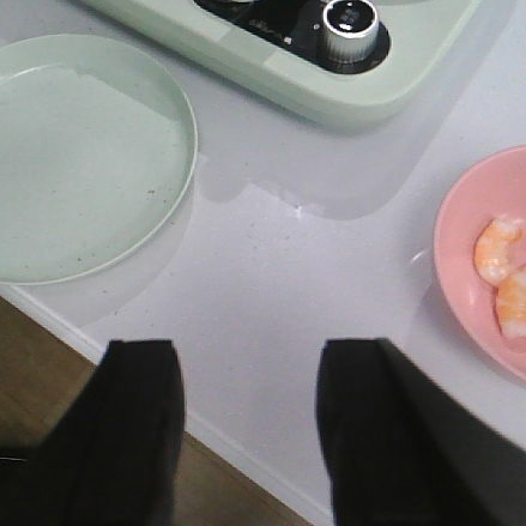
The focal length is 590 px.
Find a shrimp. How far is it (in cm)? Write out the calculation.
Location: (501, 233)
Opposite edges: (488, 283), (503, 221)
Size in the image = √((503 − 488)² + (283 − 221)²) = 64 px
Actual size ≈ 3.6 cm
Distance from the camera = focal length × actual size ÷ size in the image = 590 × 3.6 ÷ 64 = 33.2 cm
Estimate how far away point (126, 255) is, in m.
0.335
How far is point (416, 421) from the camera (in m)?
0.086
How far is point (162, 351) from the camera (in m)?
0.106
